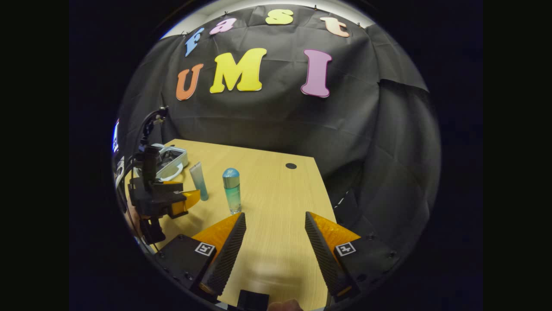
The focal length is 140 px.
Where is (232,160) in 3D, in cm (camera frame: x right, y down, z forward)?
(-20.8, 1.6, 62.2)

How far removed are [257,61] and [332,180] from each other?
0.924m

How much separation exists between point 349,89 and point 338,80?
3.18 inches

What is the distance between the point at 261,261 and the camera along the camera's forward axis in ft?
0.698

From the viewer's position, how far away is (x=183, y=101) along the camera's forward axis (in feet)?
2.335

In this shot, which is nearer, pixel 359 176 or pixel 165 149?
pixel 165 149

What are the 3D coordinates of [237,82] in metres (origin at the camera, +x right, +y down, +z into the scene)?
(-0.215, -0.466, 0.619)

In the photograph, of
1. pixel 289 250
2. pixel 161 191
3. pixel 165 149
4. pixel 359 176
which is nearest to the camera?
pixel 161 191

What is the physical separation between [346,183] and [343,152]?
0.268 metres

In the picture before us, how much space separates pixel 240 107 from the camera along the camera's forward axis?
2.239 ft

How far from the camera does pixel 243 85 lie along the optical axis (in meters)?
0.622

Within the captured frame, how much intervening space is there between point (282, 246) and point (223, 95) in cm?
81.8

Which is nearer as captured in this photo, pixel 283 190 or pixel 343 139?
pixel 283 190

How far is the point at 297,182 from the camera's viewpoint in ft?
1.665

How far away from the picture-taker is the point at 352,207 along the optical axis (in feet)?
2.643

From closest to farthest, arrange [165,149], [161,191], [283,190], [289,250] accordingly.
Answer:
[161,191], [289,250], [283,190], [165,149]

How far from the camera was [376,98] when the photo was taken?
0.568 meters

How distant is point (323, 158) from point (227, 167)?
1.726ft

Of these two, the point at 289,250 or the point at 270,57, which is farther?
the point at 270,57

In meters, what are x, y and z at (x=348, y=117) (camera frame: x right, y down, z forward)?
(0.387, -0.247, 0.645)

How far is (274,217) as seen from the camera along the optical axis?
0.345m

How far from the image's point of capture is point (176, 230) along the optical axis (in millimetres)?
233

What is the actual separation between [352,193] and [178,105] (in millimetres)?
1439
